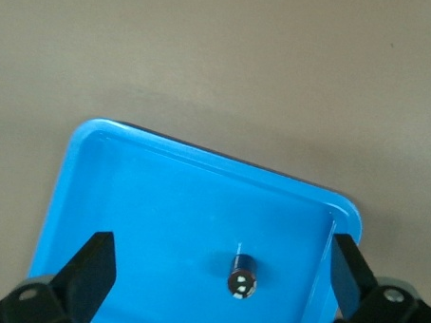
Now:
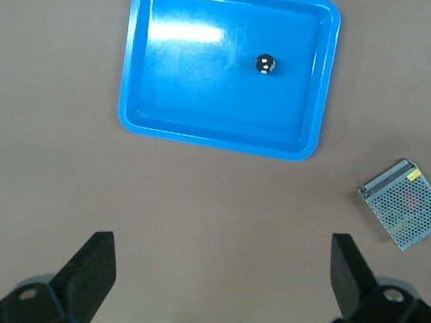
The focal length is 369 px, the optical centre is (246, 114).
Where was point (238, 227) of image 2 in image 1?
out of view
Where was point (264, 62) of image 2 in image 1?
[240, 281]
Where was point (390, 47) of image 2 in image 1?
[427, 270]
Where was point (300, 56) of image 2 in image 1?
[295, 264]
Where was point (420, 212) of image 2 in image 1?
out of view
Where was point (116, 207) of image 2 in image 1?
out of view
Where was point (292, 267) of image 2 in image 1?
out of view
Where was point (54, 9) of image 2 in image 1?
out of view
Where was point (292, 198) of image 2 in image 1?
out of view
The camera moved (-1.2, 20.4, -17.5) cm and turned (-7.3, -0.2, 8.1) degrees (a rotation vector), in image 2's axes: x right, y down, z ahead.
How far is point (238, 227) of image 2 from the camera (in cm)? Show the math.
Same point in image 1: out of view, so can't triangulate
Depth ≈ 65.5 cm
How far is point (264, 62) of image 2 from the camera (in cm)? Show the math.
Same point in image 1: (240, 281)
Lens distortion: small
Corrected for the turn = (240, 281) rotated by (7.3, 0.2, -8.1) degrees = (261, 226)
Disparity in y = 226 - 62 = 164 px
Pixels from centre = 226 - 114 = 112 px
Depth = (focal length * move down - pixels from centre * move ahead) / disparity = (369 * 20.4 - 112 * (-17.5)) / 164 = (7527.6 - (-1960)) / 164 = 9487.6 / 164 = 57.9 cm
